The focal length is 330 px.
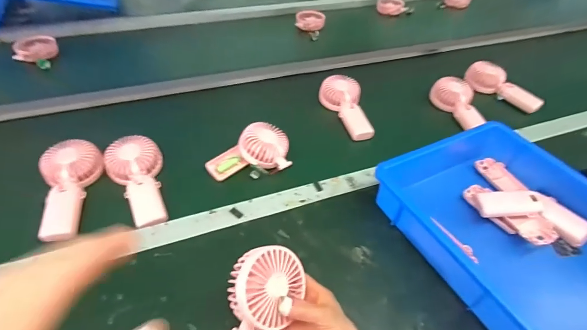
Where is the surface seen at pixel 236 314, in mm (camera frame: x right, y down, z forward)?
(-63, 163, 366)

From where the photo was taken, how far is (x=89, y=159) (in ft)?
1.846

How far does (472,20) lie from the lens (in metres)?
1.238

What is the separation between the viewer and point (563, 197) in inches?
21.45

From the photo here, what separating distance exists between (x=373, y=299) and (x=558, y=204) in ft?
1.125

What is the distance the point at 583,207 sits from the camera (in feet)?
1.704

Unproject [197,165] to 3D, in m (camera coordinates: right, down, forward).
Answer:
(-0.172, 0.001, 0.599)

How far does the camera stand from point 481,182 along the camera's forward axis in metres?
0.581

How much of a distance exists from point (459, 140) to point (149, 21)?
87.3 centimetres

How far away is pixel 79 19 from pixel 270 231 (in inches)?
37.63

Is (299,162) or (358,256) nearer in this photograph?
(358,256)

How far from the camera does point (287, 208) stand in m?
0.540

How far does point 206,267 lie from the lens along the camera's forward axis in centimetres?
44.7

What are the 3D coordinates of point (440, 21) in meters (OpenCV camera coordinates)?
(0.546, -0.536, 1.242)

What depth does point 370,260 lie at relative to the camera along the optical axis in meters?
0.487

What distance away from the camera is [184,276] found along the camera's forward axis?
0.443 meters

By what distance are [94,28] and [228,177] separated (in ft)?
2.166

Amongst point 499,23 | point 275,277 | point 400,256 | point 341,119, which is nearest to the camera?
point 275,277

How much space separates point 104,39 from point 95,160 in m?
0.464

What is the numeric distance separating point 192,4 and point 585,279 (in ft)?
3.935

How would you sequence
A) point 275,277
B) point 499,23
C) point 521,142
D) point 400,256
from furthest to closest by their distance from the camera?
1. point 499,23
2. point 521,142
3. point 400,256
4. point 275,277

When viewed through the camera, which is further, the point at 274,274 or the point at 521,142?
the point at 521,142

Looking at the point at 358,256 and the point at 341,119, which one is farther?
the point at 341,119
